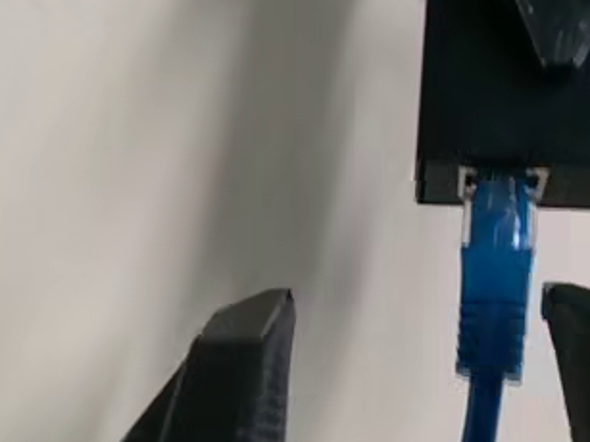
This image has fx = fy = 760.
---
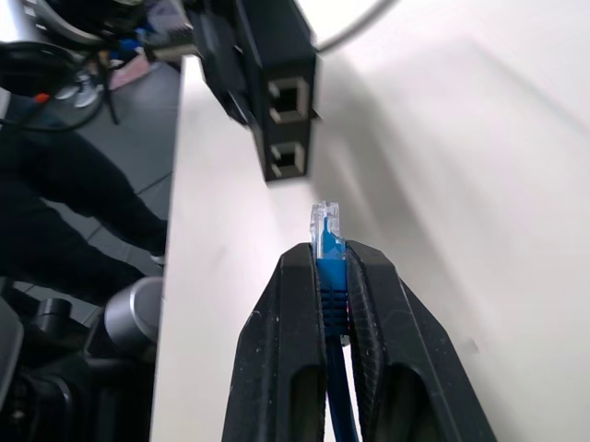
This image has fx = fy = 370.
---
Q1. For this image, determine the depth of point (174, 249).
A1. 25.6 centimeters

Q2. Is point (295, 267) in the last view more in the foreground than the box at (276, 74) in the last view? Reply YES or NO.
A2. YES

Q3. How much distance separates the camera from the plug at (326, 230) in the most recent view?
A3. 9.3 centimeters

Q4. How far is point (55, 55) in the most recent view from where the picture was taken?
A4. 23.6 centimeters

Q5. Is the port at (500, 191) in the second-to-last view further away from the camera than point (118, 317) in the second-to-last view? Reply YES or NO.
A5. NO

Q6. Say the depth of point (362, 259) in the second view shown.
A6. 8.1 centimeters

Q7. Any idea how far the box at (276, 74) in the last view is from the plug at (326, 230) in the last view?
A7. 5.5 centimeters

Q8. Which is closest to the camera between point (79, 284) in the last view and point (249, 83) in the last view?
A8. point (249, 83) in the last view

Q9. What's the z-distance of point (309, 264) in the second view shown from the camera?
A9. 8.0 centimeters

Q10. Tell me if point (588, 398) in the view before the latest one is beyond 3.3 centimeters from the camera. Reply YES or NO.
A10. YES

